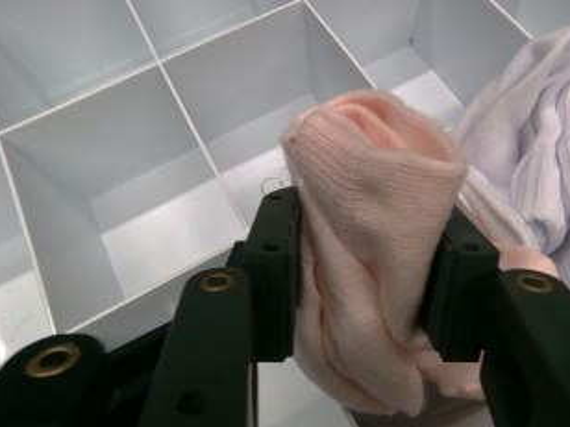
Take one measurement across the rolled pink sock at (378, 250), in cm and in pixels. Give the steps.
Physical size ≈ 7.6 cm
Opposite edges: (367, 90), (391, 413)
Size in pixels = √((391 - 367)² + (413 - 90)²) = 324 px
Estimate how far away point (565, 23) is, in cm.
19.4
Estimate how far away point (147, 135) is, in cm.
17.4
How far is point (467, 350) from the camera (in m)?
0.082
